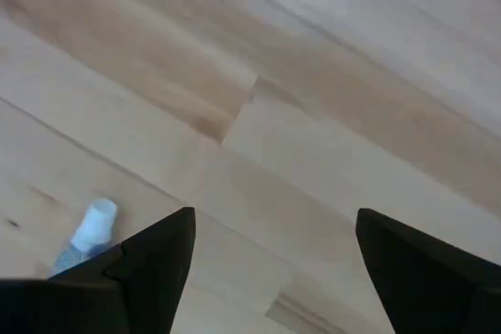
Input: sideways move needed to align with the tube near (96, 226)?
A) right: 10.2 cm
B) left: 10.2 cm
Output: B
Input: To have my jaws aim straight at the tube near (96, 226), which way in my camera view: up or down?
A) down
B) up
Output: A
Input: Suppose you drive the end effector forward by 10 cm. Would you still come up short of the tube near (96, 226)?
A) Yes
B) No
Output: B
